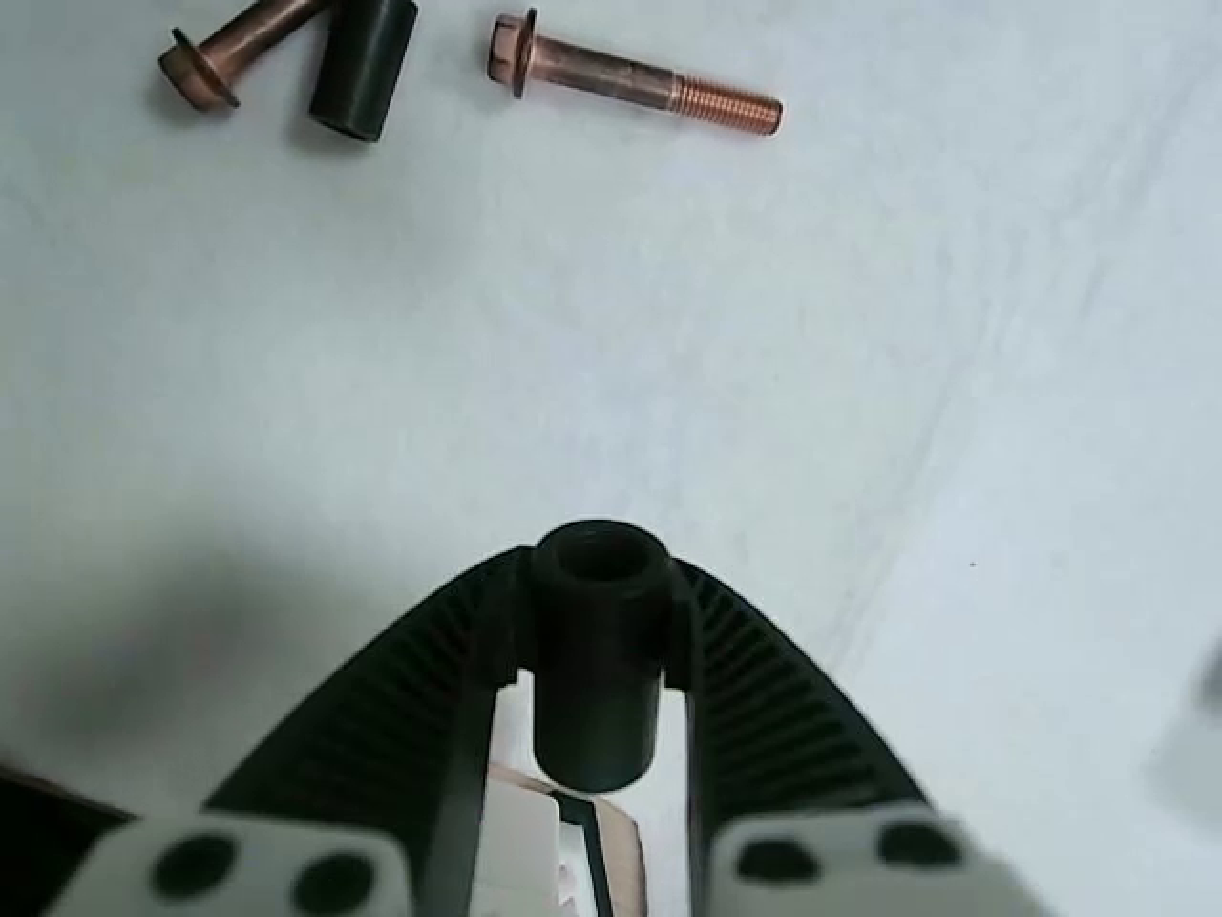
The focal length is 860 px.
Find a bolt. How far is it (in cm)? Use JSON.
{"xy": [640, 79], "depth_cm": 21.3}
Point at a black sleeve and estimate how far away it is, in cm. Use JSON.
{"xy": [596, 660], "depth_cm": 12.6}
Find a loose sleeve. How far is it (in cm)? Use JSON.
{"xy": [365, 63], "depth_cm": 20.3}
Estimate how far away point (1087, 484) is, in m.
0.24
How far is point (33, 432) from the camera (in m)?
0.23
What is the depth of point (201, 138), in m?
0.22
